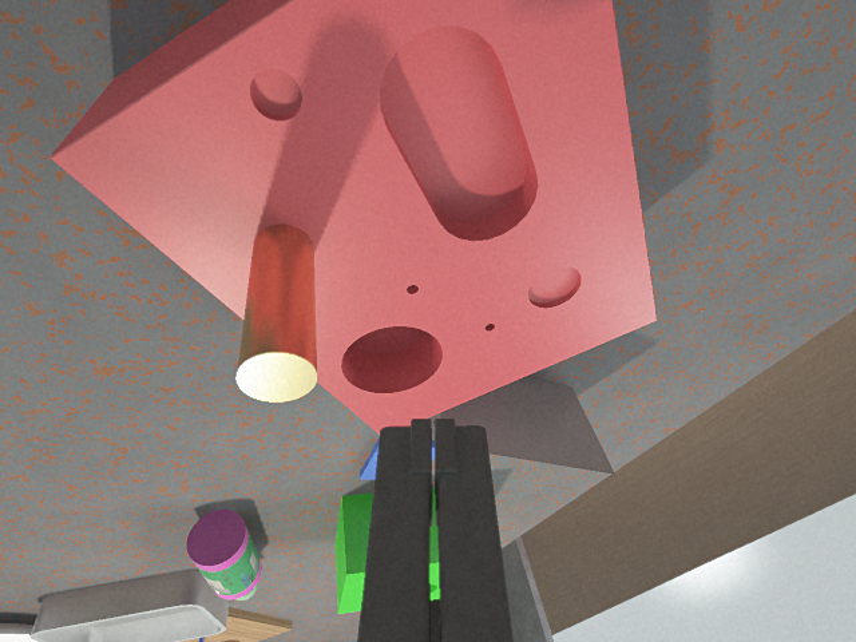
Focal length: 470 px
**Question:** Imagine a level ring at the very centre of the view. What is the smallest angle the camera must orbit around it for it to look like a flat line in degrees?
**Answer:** 44

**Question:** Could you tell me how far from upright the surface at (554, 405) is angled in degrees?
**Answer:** 0

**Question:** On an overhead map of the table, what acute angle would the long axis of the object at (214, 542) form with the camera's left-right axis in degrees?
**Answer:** 85

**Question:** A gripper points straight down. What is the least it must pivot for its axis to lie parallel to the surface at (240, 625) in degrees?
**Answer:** 88

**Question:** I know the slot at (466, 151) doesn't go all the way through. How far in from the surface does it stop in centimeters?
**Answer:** 1.4

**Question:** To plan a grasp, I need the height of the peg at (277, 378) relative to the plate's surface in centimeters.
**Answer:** 6.3

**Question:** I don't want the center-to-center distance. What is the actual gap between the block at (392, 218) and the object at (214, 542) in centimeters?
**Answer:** 24.0

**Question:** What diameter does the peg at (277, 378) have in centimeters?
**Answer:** 2.2

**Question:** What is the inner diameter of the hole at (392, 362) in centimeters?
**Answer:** 5.1

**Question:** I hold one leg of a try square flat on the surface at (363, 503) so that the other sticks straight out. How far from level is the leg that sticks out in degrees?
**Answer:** 0

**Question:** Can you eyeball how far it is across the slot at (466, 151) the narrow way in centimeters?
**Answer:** 4.1

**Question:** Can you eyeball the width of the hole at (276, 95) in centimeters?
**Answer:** 1.5

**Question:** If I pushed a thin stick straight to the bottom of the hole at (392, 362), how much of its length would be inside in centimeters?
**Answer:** 2.9

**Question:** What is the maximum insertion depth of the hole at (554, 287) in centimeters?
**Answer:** 0.3

